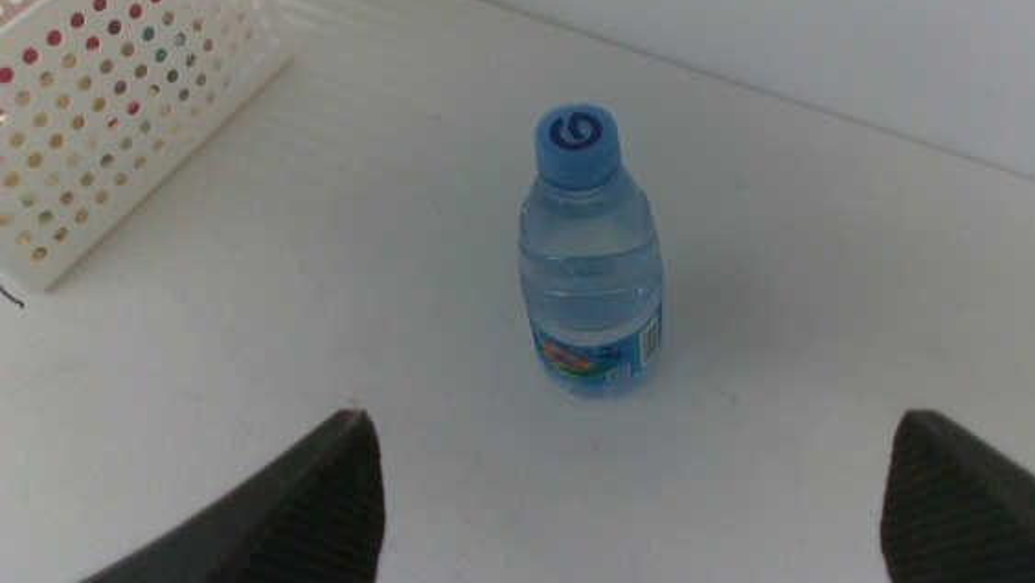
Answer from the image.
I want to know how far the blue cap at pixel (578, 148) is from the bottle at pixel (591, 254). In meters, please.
0.052 m

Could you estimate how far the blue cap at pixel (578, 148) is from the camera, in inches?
11.4 in

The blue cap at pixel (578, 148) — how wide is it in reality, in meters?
0.030 m

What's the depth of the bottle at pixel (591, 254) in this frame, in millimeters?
326 mm

